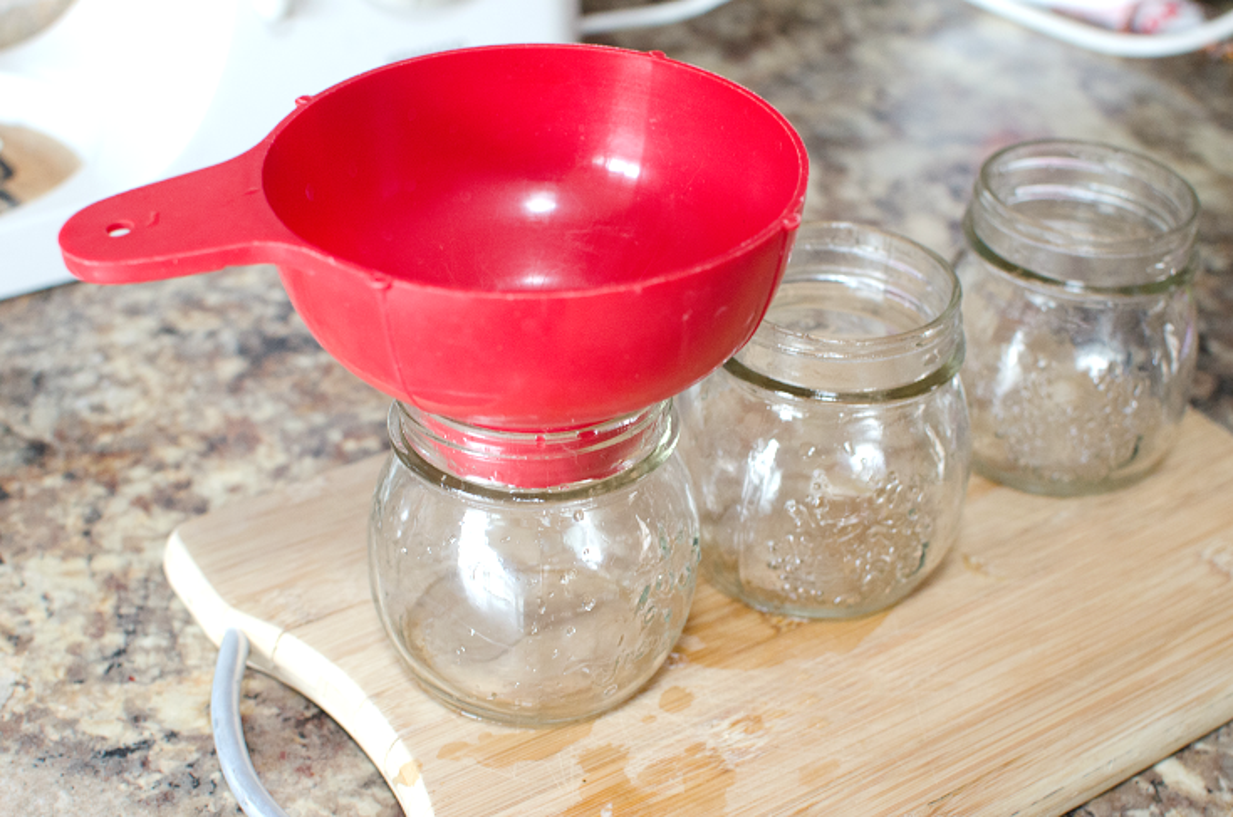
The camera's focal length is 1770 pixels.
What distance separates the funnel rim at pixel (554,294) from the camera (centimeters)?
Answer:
The funnel rim at pixel (554,294) sits 36.8 centimeters from the camera.
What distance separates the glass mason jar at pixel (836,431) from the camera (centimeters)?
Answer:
The glass mason jar at pixel (836,431) sits 49.2 centimeters from the camera.
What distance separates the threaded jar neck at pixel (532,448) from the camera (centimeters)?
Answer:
The threaded jar neck at pixel (532,448) sits 43.5 centimeters from the camera.
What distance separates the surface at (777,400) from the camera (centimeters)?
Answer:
The surface at (777,400) sits 48.8 centimeters from the camera.
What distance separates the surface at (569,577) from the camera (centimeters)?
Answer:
The surface at (569,577) sits 47.7 centimeters from the camera.
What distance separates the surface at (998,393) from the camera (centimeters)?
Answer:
The surface at (998,393) sits 55.8 centimeters from the camera.
